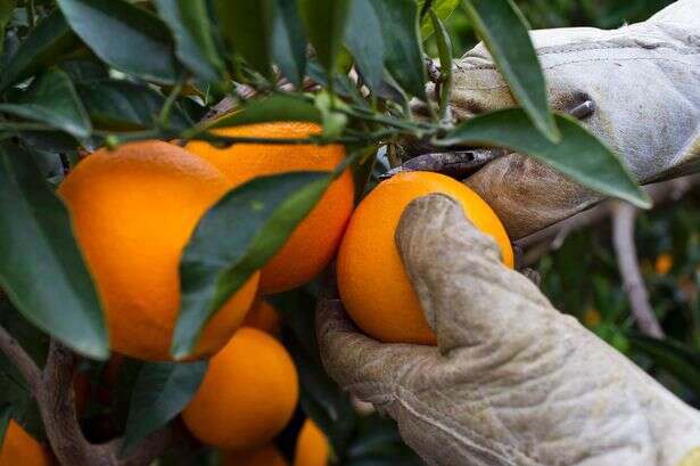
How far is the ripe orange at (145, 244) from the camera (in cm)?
77.8
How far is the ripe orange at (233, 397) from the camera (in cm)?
98.9
